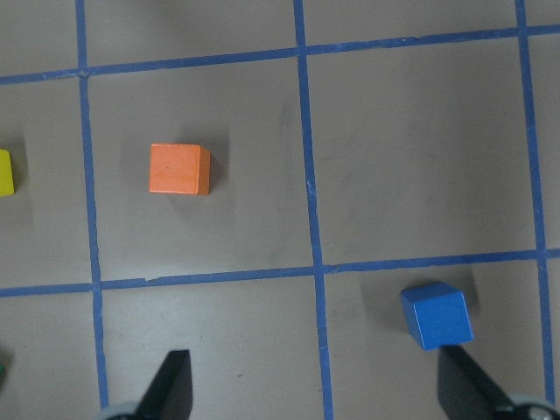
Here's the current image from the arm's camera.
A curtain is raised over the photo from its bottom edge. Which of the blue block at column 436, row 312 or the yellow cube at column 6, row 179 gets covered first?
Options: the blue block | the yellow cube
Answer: the blue block
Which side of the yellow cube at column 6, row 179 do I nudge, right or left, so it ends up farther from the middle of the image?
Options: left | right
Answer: right
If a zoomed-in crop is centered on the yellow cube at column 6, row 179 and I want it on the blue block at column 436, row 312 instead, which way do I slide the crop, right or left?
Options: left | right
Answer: right
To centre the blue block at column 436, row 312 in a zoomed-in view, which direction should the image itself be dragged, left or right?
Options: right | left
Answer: left
